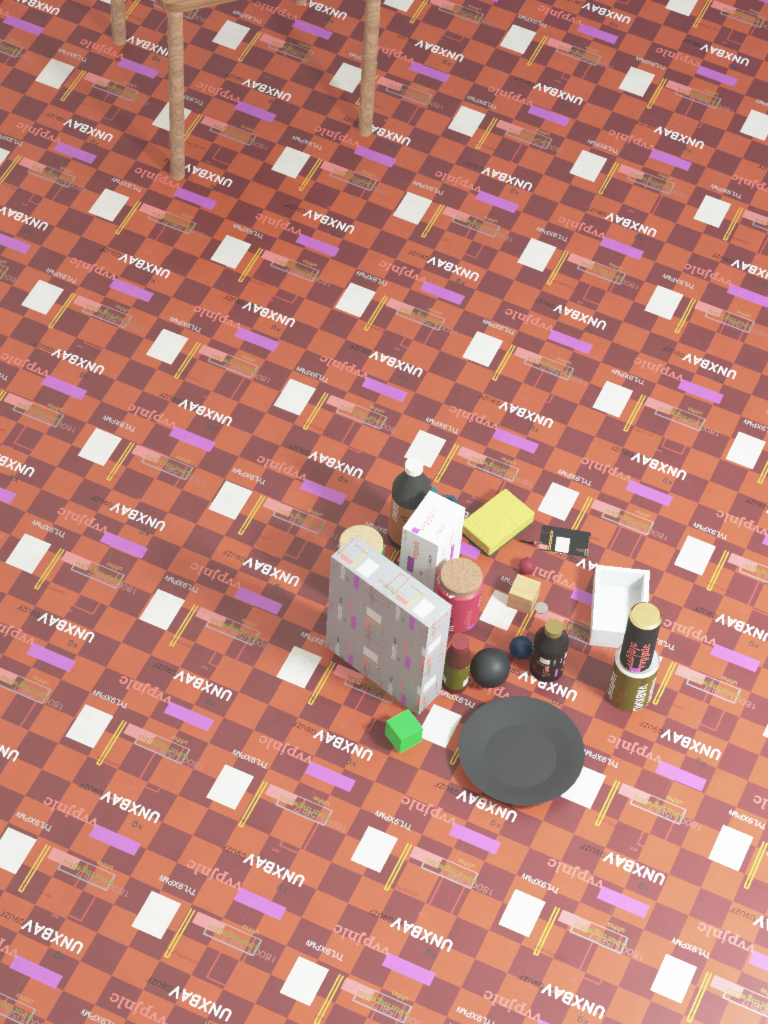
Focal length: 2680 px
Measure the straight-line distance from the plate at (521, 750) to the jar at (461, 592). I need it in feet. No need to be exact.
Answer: 1 foot
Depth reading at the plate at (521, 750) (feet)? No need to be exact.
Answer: 14 feet
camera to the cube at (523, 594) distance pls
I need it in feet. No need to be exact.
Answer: 15 feet
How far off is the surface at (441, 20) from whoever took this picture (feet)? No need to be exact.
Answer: 18 feet
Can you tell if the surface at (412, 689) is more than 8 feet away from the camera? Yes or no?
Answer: yes
